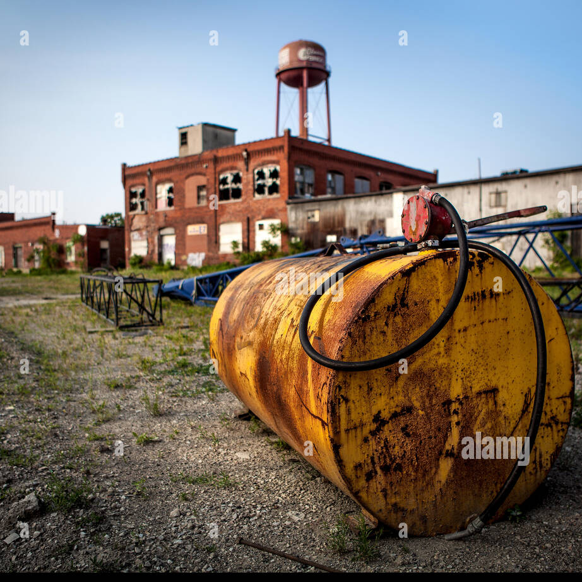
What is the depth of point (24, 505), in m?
2.943
